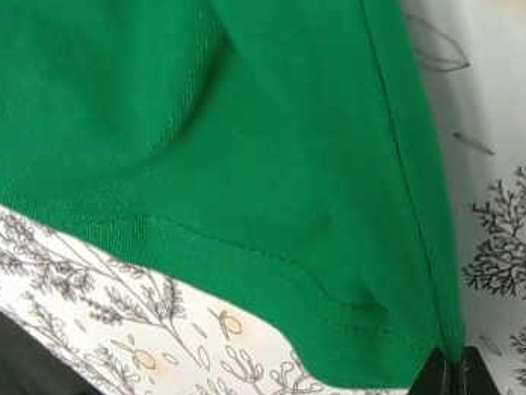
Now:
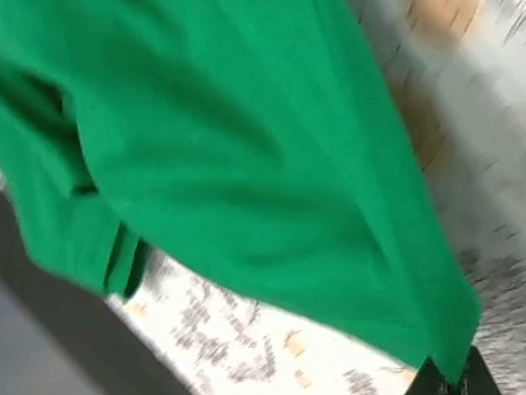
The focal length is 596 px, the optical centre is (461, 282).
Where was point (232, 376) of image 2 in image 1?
[98, 314]
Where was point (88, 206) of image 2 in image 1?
out of view
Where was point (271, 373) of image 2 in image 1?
[167, 314]
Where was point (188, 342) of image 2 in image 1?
[13, 264]
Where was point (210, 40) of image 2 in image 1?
out of view
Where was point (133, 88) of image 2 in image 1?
out of view
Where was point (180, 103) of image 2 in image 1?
out of view
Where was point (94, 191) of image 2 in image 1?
out of view
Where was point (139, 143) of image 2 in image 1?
out of view
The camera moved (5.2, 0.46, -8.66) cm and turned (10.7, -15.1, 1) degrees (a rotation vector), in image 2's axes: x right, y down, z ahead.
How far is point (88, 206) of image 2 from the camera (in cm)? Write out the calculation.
Match in image 1: out of view, so can't triangulate
Depth by eye ≈ 26.1 cm
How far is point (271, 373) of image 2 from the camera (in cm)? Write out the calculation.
Match in image 1: (167, 314)
Lens distortion: small
Corrected for the turn = (167, 314) rotated by (-10.7, 15.1, -1) degrees = (340, 424)
Parallax in x = 340 - 271 = 69 px
Pixels from centre = 340 - 461 = -121 px
Depth = (focal length × move right - pixels from centre × move ahead) / parallax = (596 × 5.2 - (-121) × (-8.66)) / 69 = (3099.2 - 1047.86) / 69 = 2051.34 / 69 = 29.7 cm
